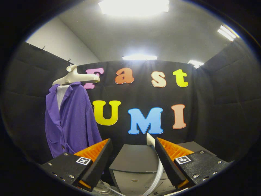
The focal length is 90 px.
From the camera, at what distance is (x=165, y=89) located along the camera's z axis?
93.5 centimetres

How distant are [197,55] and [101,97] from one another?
10.843 feet

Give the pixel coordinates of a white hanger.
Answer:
(76, 78)

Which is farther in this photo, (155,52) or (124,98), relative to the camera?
(155,52)

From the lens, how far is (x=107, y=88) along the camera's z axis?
1016 mm

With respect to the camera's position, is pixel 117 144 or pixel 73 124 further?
pixel 117 144

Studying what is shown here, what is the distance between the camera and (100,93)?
3.278 feet

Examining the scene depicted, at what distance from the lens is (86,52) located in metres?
2.304

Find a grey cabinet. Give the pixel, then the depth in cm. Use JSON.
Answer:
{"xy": [134, 160], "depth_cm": 34.4}

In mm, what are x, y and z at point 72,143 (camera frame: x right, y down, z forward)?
(-274, 237, 294)

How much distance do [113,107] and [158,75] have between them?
68.0 cm

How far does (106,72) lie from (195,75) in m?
1.151

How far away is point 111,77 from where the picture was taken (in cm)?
105.3

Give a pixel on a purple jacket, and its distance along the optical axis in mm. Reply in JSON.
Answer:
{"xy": [73, 120], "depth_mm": 330}

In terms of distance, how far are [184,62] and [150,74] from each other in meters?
2.782

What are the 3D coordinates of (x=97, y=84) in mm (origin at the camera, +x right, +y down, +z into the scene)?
(-404, -183, 1030)

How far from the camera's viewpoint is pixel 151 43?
2144 millimetres

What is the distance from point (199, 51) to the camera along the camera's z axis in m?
1.816

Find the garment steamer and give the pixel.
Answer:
(150,139)

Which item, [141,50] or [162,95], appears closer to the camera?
[162,95]

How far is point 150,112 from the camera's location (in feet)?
2.873
